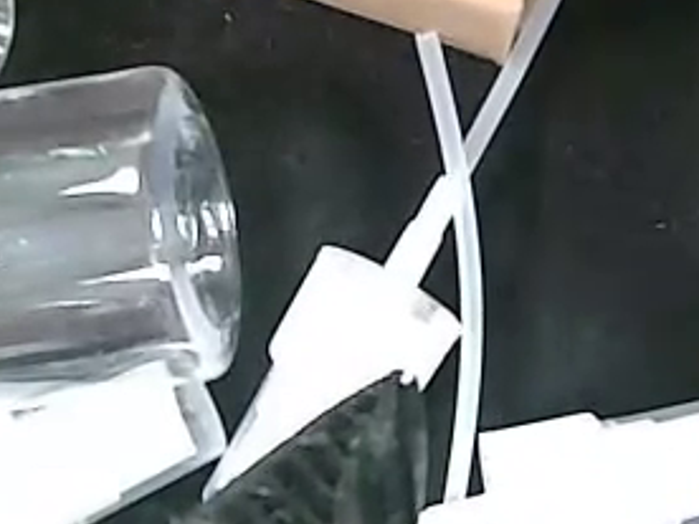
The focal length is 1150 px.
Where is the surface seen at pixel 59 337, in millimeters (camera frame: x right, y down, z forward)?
(-35, 9, 148)

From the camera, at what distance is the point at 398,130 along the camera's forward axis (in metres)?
0.172

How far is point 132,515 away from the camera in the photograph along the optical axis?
17.2 centimetres

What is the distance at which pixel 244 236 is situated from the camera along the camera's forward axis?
17.7 centimetres

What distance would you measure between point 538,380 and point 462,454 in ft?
0.053

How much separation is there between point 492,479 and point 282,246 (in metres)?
0.047

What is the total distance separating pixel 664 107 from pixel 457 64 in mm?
32

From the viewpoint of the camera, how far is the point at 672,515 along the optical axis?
164 mm

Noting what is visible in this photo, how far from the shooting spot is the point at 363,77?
17.2cm

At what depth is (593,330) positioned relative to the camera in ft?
0.568

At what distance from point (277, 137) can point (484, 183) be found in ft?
0.104

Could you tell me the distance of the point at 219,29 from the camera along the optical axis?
17.4 cm

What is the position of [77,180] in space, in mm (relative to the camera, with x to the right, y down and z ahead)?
(-33, -10, 145)

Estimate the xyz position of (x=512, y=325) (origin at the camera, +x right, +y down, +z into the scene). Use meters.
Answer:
(0.025, 0.010, 0.174)

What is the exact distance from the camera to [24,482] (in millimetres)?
166

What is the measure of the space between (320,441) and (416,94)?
0.225 feet

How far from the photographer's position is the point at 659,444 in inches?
6.45

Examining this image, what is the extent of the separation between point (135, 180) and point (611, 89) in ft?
0.234
